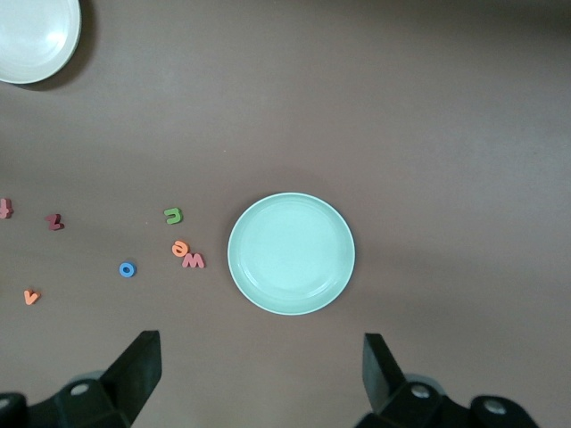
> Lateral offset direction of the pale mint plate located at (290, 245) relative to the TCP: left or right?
Right.
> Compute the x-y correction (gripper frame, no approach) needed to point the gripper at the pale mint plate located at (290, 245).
Right 0.019 metres, down 0.035 metres.
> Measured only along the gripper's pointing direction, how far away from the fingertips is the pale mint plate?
0.394 metres.
